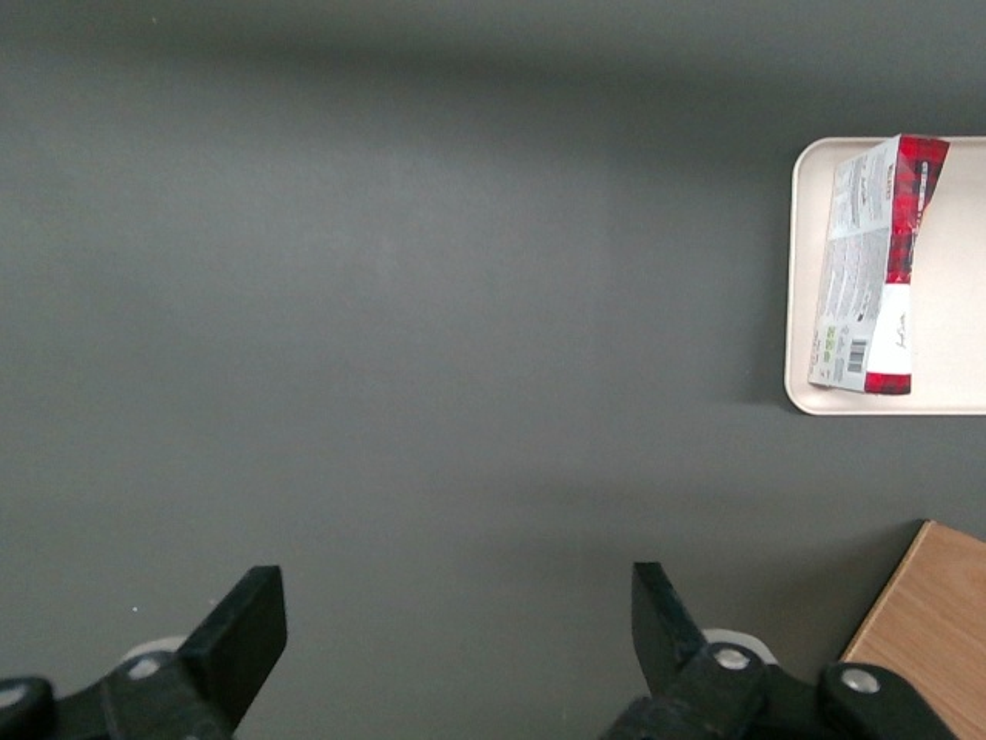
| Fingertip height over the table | 0.438 m |
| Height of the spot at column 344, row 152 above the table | 0.000 m |
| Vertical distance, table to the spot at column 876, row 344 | 0.099 m |
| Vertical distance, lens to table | 0.596 m |
